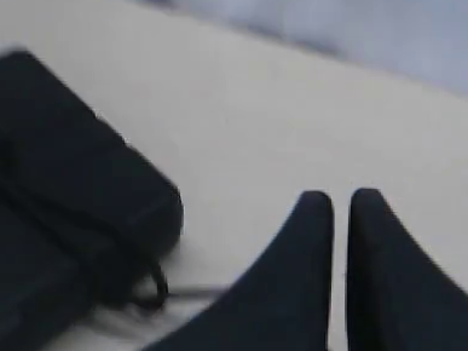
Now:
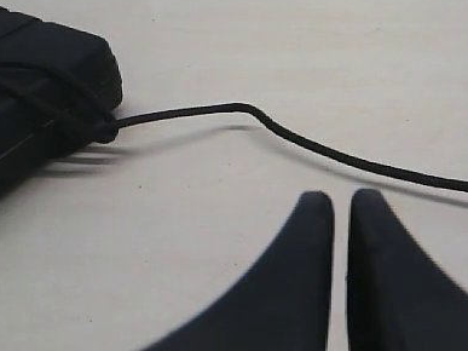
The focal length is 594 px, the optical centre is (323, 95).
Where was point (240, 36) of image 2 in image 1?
[306, 166]
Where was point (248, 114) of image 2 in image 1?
hidden
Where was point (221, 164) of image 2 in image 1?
out of view
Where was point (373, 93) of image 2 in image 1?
hidden
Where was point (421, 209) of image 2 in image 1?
out of view
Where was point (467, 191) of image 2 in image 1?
out of view
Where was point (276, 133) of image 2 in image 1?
hidden
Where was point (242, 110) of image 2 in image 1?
hidden
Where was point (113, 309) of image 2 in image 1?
out of view
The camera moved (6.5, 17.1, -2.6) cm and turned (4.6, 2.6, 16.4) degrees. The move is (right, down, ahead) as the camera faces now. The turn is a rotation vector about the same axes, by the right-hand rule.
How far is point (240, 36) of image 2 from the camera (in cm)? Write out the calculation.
In image 1: (306, 166)
Lens distortion: small
With the camera's turn undone = (306, 166) rotated by (-4.6, -2.6, -16.4) degrees = (307, 220)
Shift in y = 220 - 36 = 184 px
Pixels from centre = 220 - 95 = 125 px
Depth = (focal length * move down - pixels from centre * move ahead) / shift = (594 * 17.1 - 125 * (-2.6)) / 184 = (10157.4 - (-325)) / 184 = 10482.4 / 184 = 57.0 cm
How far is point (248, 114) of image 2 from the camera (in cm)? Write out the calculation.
In image 1: hidden, so can't triangulate
Depth by eye: about 47.1 cm
